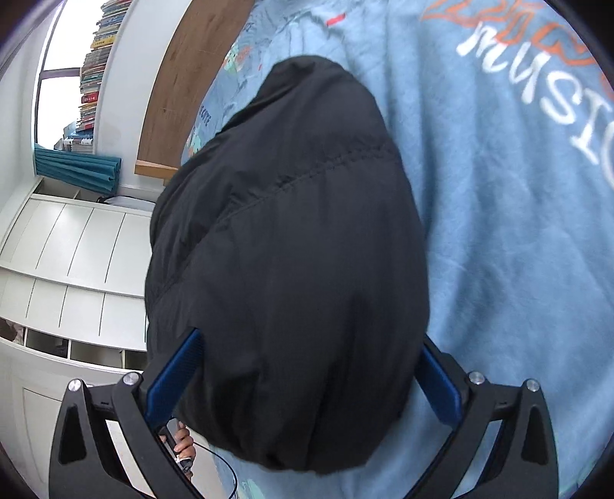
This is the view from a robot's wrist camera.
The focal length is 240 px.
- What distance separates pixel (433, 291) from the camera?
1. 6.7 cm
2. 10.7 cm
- 2.
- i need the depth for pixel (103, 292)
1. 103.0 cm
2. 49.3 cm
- 1.
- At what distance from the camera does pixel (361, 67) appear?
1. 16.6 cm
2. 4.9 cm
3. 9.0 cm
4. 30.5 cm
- 1.
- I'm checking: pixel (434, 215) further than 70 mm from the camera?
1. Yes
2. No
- 1.
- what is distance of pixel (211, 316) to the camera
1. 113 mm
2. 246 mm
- 1.
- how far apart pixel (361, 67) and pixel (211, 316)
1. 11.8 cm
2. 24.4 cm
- 2.
